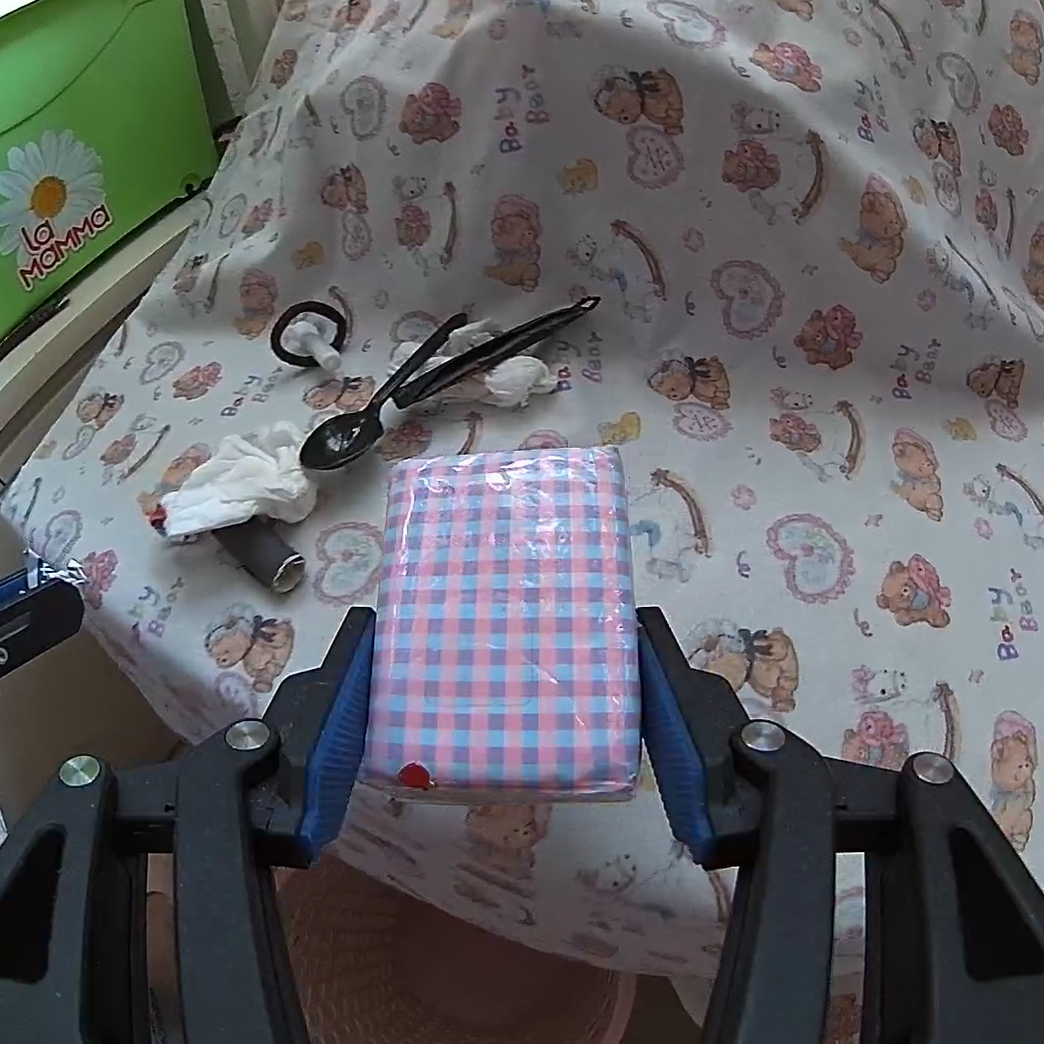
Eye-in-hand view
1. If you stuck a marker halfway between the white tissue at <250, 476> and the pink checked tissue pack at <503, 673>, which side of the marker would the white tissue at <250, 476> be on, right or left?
left
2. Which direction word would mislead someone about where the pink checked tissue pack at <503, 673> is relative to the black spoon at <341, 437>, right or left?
left
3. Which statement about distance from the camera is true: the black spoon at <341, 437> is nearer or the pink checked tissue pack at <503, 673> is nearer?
the pink checked tissue pack is nearer
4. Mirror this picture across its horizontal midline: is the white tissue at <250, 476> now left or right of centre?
left
